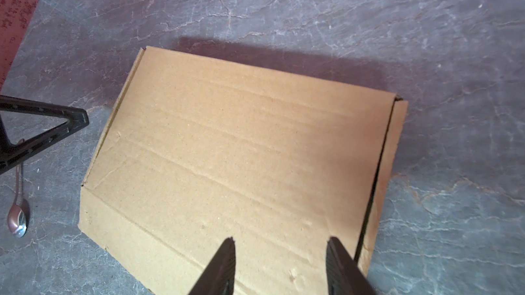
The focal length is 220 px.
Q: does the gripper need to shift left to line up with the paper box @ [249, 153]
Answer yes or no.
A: Yes.
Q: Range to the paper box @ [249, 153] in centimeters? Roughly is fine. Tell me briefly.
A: I'd say 18 cm.
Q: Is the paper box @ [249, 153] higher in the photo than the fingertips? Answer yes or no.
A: Yes.
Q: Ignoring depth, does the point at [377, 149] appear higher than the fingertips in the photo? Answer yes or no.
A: Yes.
